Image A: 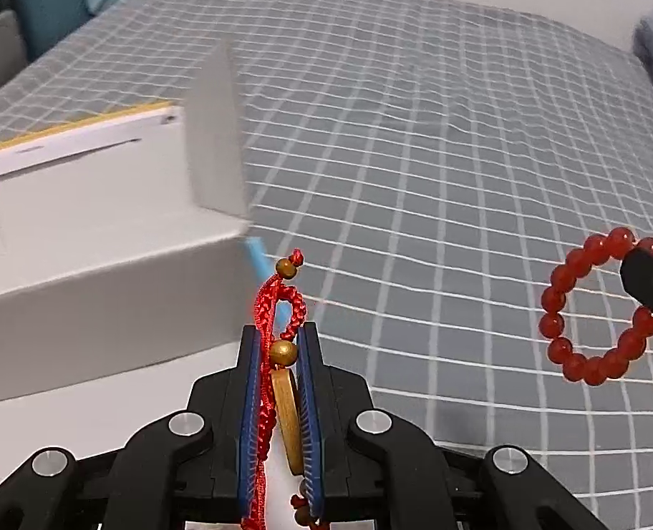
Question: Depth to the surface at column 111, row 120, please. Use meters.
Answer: about 0.401 meters

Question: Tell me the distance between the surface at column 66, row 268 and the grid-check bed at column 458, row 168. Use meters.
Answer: about 0.488 meters

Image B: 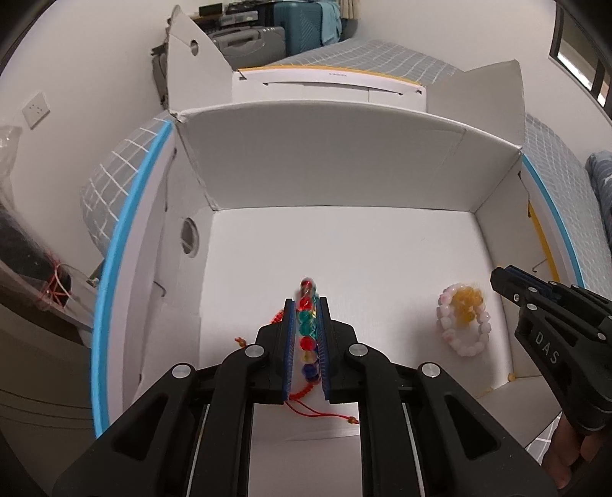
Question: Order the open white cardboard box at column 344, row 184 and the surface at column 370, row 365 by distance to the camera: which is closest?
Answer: the surface at column 370, row 365

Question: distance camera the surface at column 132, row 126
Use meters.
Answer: about 0.591 meters

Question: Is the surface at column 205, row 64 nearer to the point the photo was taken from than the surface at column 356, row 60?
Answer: yep

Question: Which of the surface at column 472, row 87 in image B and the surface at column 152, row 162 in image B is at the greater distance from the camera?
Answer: the surface at column 472, row 87 in image B

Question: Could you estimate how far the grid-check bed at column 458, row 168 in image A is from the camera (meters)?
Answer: about 0.559 meters

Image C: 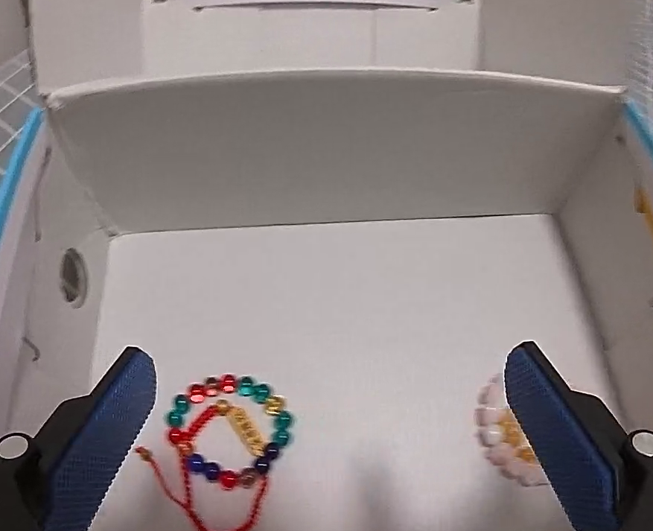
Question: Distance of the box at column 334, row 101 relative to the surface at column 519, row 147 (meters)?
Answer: about 0.122 meters

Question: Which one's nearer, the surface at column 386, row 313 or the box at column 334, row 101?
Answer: the box at column 334, row 101

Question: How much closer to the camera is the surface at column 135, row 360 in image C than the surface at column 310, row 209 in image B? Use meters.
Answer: 0.141 meters

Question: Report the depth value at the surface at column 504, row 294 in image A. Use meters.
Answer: about 0.408 meters

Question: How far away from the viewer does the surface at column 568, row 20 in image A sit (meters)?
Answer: about 0.936 meters

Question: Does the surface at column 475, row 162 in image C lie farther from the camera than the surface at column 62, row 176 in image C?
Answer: yep

